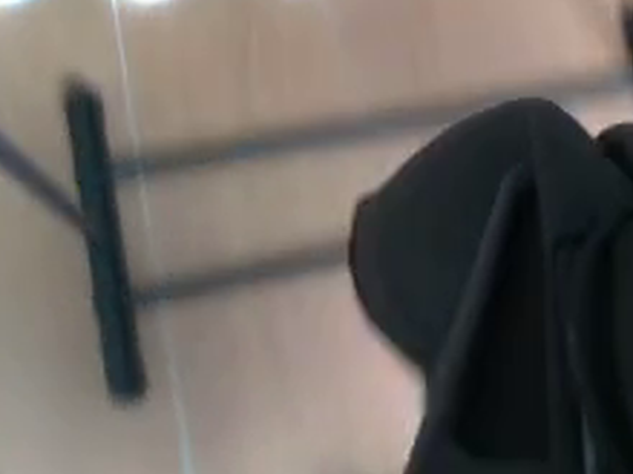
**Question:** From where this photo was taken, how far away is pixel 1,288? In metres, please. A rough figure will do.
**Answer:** That's 1.27m.

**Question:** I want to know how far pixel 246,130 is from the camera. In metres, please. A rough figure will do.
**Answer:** 1.30m, roughly.

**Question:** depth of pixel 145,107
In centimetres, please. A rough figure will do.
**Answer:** That's 131cm.

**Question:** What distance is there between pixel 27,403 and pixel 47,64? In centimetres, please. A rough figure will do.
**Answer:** The distance is about 43cm.

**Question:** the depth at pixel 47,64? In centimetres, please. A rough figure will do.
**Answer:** Looks like 133cm.

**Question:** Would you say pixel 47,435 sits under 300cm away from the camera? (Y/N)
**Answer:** Y.

